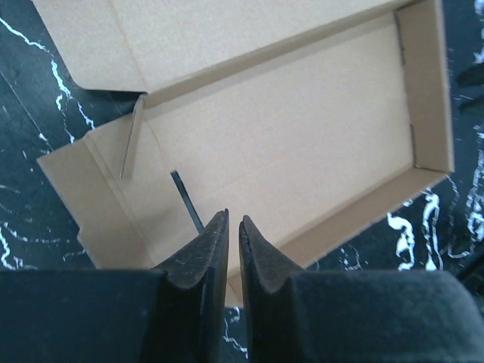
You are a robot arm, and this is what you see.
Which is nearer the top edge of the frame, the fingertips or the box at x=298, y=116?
the box at x=298, y=116
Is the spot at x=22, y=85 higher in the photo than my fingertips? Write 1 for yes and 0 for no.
1
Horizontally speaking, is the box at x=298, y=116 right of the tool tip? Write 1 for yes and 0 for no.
1
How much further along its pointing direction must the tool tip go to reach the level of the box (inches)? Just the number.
3.3
